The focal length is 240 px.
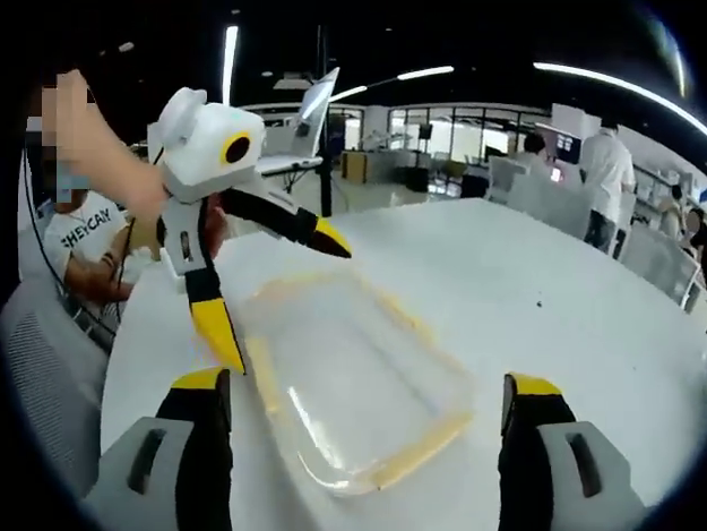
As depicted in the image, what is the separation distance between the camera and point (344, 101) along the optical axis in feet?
16.02

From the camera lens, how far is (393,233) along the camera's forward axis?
0.52m

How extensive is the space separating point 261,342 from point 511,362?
0.28 metres

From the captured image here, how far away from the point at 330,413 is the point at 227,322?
4.51 inches

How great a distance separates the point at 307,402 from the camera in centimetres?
17.9

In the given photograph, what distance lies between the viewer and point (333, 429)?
157 millimetres

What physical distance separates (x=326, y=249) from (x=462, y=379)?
18.4 centimetres

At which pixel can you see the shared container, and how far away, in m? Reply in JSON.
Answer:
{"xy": [352, 391], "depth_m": 0.191}

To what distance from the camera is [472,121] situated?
3.92 m

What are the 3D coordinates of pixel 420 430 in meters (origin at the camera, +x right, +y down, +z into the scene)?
(0.052, 0.132, 0.153)

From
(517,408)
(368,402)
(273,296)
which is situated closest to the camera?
(517,408)

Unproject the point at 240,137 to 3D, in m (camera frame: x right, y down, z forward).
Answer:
(-0.076, -0.085, 0.131)

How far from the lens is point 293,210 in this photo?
213 mm

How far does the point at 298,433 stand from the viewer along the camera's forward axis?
0.15m

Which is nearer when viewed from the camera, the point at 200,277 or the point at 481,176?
the point at 200,277

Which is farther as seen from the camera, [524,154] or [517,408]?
[524,154]

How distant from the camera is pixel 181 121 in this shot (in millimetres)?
106

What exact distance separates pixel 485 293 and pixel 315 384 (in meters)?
0.27
